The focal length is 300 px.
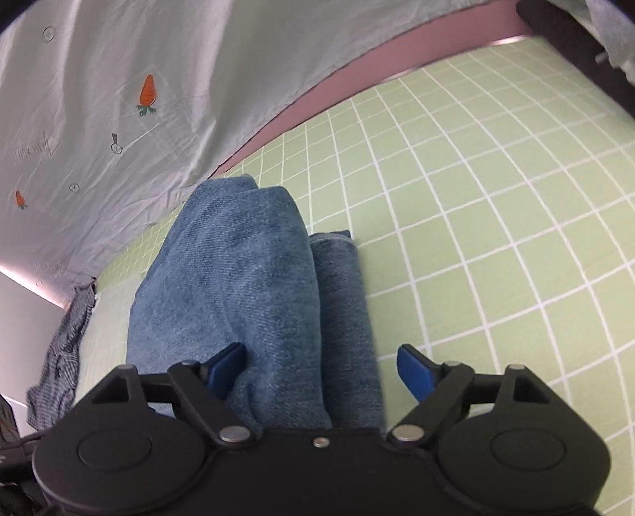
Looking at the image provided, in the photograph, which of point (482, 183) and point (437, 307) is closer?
point (437, 307)

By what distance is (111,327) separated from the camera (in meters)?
0.463

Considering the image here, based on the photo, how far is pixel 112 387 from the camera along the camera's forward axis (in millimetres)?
69

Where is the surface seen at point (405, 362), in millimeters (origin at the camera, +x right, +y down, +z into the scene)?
(34, 35, 116)

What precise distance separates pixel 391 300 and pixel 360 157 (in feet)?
0.558

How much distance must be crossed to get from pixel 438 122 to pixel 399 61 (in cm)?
16.6

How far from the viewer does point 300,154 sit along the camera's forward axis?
36.2 centimetres

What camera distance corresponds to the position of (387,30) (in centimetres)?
30.2

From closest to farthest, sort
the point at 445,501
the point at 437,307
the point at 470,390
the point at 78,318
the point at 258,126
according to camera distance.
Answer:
the point at 445,501, the point at 470,390, the point at 437,307, the point at 258,126, the point at 78,318

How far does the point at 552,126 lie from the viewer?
184 mm

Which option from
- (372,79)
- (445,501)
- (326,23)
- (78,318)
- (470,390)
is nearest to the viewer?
(445,501)

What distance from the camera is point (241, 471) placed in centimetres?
4.5

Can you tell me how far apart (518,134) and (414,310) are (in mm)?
190

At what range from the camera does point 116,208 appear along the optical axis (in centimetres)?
54.5

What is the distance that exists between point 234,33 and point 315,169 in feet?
0.778

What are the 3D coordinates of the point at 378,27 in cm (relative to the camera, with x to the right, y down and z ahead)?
(7.8, -34.9, 30.0)

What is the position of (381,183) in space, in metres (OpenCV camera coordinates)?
(0.054, -0.086, 0.260)

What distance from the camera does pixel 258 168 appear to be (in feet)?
1.322

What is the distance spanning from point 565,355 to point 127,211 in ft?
2.436

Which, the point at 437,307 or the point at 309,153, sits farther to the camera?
the point at 309,153

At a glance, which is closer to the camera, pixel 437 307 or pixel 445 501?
pixel 445 501

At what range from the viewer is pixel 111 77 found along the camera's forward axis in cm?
29.1

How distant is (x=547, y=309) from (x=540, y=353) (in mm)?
27
